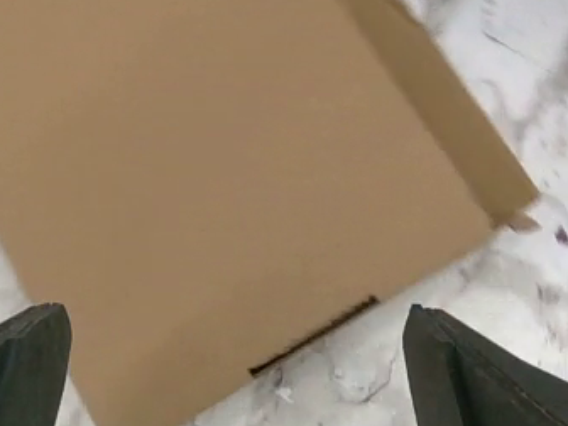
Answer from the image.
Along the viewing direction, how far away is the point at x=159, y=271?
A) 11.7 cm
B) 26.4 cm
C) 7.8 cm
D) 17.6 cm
B)

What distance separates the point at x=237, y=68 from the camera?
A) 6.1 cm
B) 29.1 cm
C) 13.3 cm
B)

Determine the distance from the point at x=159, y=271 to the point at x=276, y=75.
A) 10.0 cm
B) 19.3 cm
A)

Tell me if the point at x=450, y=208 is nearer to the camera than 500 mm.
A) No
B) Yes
B)

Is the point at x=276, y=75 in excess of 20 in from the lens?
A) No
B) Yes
A)

